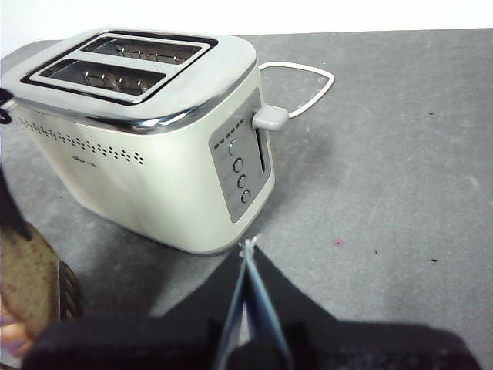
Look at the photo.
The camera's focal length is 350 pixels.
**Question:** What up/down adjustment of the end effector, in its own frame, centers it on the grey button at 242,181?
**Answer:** Go 4.4 centimetres down.

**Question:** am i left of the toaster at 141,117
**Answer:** No

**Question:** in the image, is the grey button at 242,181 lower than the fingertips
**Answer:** No.

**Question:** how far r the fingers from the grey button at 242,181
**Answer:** 19.5 centimetres, roughly.

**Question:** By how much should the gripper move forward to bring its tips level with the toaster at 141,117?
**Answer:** 13.1 centimetres from the fingertips.

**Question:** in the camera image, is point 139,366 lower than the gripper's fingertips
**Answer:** Yes.

